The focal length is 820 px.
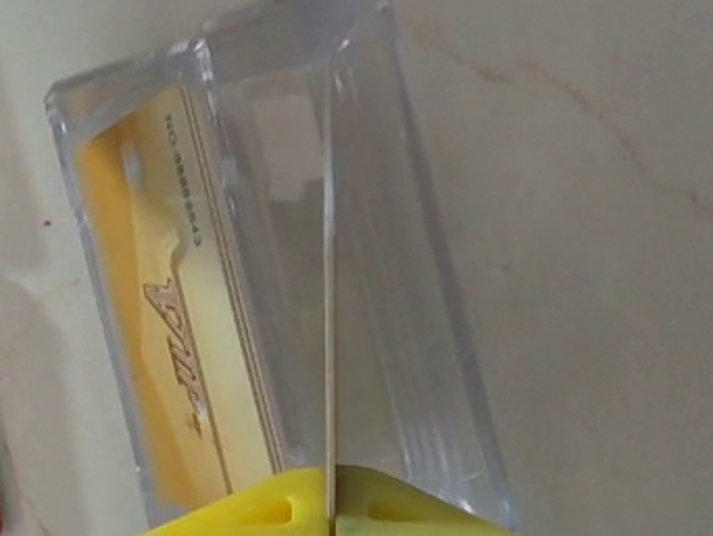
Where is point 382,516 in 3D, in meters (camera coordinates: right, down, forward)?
(0.002, 0.024, 0.082)

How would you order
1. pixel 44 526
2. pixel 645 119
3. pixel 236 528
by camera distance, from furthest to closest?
pixel 44 526 > pixel 645 119 > pixel 236 528

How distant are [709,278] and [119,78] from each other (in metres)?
0.144

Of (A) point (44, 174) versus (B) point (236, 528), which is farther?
(A) point (44, 174)

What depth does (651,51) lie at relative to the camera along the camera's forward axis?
182mm

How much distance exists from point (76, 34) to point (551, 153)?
11.6 centimetres

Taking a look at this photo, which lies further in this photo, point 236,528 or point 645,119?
point 645,119

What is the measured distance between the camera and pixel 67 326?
19.9cm

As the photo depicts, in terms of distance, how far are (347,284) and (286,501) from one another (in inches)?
3.95

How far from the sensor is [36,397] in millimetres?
201

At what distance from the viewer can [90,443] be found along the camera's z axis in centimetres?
20.1

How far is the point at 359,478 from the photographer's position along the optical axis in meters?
0.088

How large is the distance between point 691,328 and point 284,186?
0.096 m

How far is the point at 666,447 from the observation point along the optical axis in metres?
0.189

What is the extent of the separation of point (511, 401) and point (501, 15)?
88mm

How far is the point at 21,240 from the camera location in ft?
0.651

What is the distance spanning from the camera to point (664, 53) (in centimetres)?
18.2

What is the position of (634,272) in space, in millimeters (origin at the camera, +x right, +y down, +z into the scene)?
(62, 1, 187)

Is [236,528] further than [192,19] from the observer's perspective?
No

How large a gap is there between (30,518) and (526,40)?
0.167 m

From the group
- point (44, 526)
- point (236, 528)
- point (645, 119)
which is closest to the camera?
point (236, 528)

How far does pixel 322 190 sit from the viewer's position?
0.176 m

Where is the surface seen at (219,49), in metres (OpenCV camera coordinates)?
(-0.032, -0.051, 0.187)
